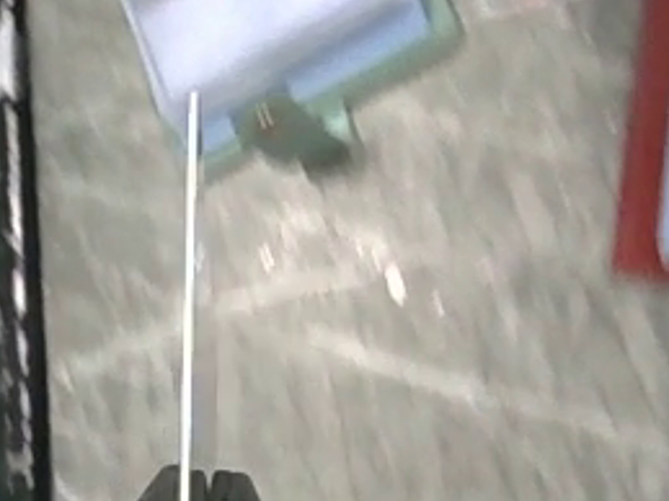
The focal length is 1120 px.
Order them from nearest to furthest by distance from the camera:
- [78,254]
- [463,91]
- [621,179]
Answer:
[621,179]
[463,91]
[78,254]

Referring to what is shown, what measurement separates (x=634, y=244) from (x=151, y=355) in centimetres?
16.6

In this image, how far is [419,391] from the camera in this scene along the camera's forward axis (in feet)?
1.176

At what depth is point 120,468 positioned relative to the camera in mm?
390

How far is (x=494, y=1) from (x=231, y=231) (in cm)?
11.4

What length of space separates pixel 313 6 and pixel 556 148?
0.295 feet

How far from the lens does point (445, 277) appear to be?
0.362 m

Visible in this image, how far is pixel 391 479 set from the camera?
14.05 inches

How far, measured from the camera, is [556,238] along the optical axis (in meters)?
0.352

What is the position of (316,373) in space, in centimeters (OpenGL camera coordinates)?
(-0.7, -4.1, -37.1)

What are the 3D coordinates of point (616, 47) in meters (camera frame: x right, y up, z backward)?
(0.084, 0.061, -0.355)

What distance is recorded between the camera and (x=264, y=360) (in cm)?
37.8

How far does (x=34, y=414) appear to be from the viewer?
1.330 ft

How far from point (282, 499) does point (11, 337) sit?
124 millimetres

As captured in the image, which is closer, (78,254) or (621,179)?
(621,179)

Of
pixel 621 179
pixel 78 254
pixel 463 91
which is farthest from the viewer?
pixel 78 254

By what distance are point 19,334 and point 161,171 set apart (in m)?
0.082

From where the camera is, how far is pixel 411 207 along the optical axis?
14.51 inches

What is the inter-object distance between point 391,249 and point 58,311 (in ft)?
0.420

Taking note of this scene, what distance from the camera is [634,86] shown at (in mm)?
352

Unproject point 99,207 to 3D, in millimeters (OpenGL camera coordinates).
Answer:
(-87, 15, -408)
